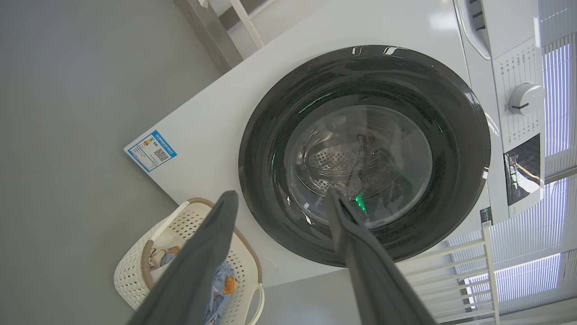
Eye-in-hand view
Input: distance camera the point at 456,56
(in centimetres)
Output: Maybe 33.0 cm.
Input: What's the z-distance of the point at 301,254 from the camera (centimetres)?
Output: 52.7 cm.
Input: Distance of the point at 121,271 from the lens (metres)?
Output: Somewhere near 0.379 m.
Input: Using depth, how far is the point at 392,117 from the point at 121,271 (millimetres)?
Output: About 553 mm.
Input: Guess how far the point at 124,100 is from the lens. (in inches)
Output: Estimated at 22.1 in.
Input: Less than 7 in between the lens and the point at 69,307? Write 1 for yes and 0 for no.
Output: 0
